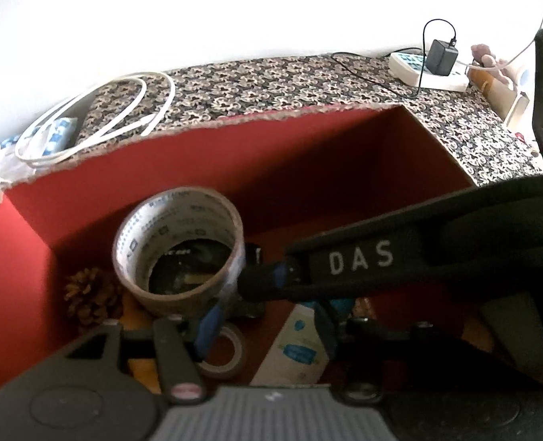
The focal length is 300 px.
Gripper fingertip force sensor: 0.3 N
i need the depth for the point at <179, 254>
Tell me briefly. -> Estimated at 22.0 centimetres.
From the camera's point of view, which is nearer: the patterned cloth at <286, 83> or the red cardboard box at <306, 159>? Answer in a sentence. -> The red cardboard box is closer to the camera.
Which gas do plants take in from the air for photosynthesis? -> Carbon dioxide
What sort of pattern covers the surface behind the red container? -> Dark and light mottled speckles
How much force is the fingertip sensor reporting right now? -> 0.3 N
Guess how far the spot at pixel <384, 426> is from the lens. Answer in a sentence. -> It's about 4.5 centimetres away.
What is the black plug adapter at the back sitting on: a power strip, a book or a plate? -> Strip
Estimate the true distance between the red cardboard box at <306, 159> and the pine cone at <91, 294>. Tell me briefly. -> Around 18.8 centimetres.
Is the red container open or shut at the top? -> It is open at the top.
